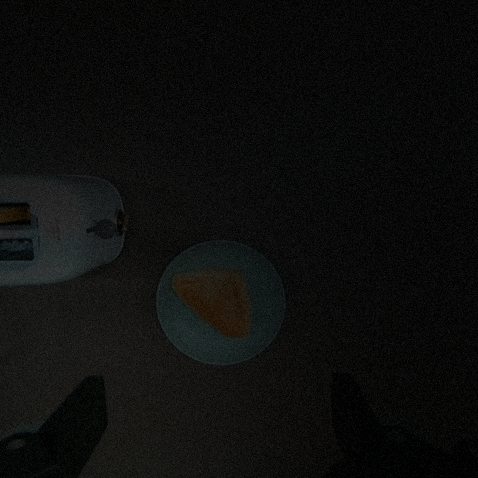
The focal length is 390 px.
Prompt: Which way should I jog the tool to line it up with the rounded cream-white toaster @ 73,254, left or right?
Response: The side of the gripper that the rounded cream-white toaster @ 73,254 is on is the left.

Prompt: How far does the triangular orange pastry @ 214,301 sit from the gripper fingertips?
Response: The triangular orange pastry @ 214,301 is located 41.0 centimetres from the end effector's fingertips.

